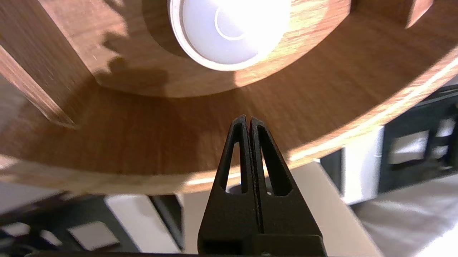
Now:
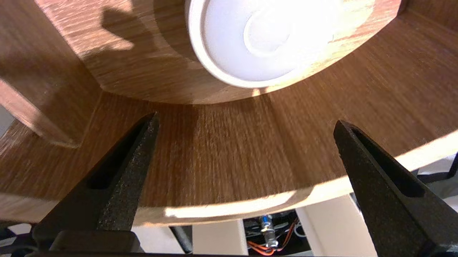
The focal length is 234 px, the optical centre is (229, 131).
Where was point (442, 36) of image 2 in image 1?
[381, 26]
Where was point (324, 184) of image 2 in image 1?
[293, 150]
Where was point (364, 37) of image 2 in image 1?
[324, 32]
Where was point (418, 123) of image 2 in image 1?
[367, 94]
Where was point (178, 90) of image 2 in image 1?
[166, 84]
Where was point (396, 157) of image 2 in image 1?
[351, 123]
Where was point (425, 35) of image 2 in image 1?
[370, 26]
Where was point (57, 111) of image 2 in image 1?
[60, 96]
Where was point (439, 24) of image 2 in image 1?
[379, 17]
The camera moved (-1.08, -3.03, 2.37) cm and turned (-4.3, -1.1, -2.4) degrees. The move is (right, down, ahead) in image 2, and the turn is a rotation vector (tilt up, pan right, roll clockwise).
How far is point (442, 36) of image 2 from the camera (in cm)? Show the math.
In image 1: (381, 26)
Lens distortion: small
With the camera's turn undone = (381, 26) rotated by (4.3, 1.1, 2.4) degrees = (398, 10)
Shift in x = 398 - 442 = -44 px
Pixels from centre = 398 - 229 = 169 px
Depth = (focal length × move right - pixels from centre × move ahead) / shift = (234 × (-1.08) - 169 × 2.37) / (-44) = (-252.72 - 400.53) / (-44) = -653.25 / (-44) = 14.8 cm
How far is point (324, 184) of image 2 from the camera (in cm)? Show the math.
In image 1: (293, 150)
Lens distortion: small
With the camera's turn undone = (293, 150) rotated by (4.3, 1.1, 2.4) degrees = (297, 135)
Shift in y = 135 - 184 = -49 px
Pixels from centre = 135 - 131 = 4 px
Depth = (focal length × move down - pixels from centre × move ahead) / shift = (234 × (-3.03) - 4 × 2.37) / (-49) = (-709.02 - 9.48) / (-49) = -718.5 / (-49) = 14.7 cm
